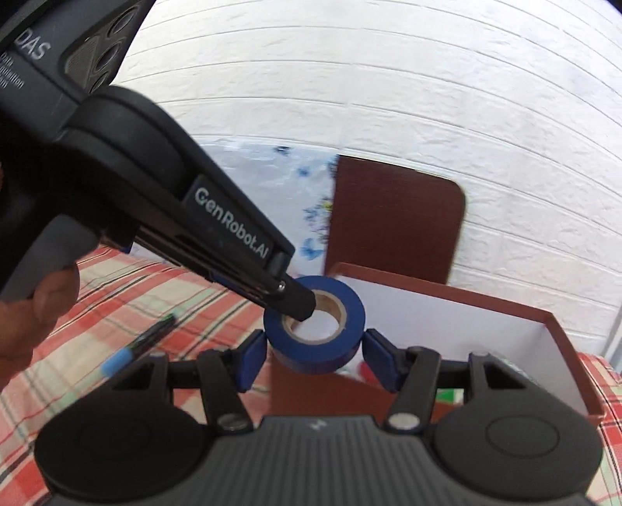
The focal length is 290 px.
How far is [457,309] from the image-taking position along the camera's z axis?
29.5 cm

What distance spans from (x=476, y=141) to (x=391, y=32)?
8.83 inches

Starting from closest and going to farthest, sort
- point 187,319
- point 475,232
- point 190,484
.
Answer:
point 190,484 < point 187,319 < point 475,232

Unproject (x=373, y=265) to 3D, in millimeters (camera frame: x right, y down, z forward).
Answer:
(85, -2, 427)

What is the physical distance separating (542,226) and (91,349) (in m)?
0.638

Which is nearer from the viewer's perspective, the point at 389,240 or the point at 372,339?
the point at 372,339

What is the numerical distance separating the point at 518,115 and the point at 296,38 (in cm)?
38.4

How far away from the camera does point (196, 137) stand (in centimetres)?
45.2

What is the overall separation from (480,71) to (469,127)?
0.108 meters

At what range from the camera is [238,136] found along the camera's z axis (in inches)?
17.05

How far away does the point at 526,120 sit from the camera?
32.3 centimetres

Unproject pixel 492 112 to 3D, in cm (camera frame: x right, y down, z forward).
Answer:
(27.3, -24.0, 33.8)

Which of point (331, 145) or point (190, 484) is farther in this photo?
point (331, 145)

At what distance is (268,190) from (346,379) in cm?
34.4

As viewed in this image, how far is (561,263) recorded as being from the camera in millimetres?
357

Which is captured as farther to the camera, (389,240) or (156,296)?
(389,240)

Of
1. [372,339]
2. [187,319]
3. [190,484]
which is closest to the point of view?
[190,484]

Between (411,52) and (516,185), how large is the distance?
0.871ft

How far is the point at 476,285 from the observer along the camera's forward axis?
0.410m

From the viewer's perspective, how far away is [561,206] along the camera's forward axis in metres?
0.338

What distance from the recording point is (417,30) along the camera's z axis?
0.324 metres

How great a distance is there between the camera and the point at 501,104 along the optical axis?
33.0 cm

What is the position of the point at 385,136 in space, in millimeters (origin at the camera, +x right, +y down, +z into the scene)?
(102, -196, 393)
